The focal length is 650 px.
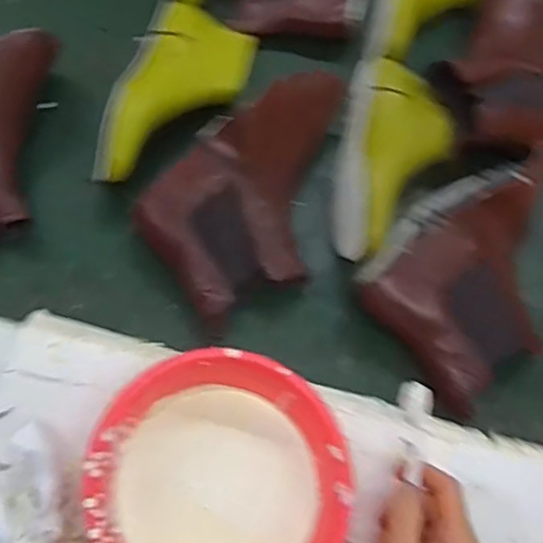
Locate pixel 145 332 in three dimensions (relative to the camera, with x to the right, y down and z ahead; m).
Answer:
(-0.123, 0.059, 0.626)

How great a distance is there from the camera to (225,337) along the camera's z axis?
623 millimetres

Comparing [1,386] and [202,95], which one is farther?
[202,95]

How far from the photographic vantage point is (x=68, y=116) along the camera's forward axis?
737 mm

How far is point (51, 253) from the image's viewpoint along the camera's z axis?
651 millimetres

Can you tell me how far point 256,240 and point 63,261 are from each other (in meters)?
0.20

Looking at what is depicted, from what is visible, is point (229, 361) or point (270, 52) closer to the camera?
point (229, 361)

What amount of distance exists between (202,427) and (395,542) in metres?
0.17

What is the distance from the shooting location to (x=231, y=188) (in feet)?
2.04

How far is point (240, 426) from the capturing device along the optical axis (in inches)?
21.51

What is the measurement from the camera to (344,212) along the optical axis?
0.67 m

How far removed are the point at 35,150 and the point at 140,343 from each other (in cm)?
25.6

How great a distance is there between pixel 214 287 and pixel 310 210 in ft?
0.52

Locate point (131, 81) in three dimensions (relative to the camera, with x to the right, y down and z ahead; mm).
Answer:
(-145, -195, 654)

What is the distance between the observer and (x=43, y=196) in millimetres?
665

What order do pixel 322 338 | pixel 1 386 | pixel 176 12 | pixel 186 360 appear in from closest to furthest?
pixel 186 360 < pixel 1 386 < pixel 322 338 < pixel 176 12

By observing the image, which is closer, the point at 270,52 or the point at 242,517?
the point at 242,517

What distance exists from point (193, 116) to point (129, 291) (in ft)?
0.68

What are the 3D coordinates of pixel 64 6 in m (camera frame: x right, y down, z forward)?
(-0.376, -0.480, 1.140)

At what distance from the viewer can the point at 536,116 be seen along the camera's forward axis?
0.70 metres

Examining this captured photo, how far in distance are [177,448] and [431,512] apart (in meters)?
0.20

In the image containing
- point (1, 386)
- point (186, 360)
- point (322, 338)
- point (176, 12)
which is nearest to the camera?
point (186, 360)

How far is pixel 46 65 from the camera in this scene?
2.397 ft
